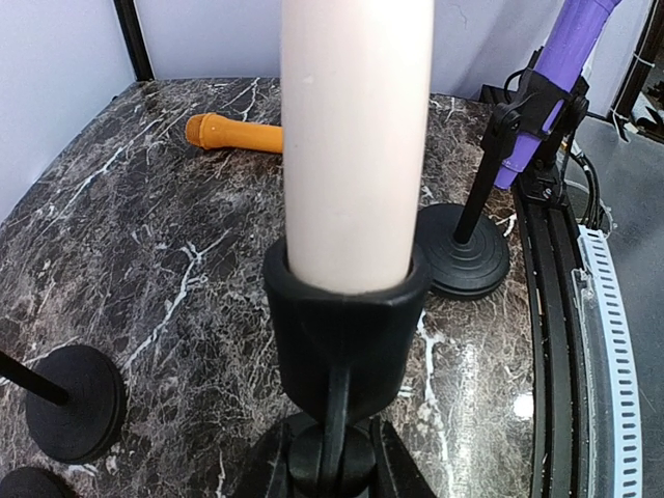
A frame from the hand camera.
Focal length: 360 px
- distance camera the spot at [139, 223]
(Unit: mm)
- 374 millimeters
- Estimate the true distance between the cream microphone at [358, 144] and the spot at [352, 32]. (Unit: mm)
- 19 millimeters
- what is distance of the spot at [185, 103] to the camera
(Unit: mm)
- 541 millimeters
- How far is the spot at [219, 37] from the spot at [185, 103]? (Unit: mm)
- 187 millimeters
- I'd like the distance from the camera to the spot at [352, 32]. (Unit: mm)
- 49 millimeters
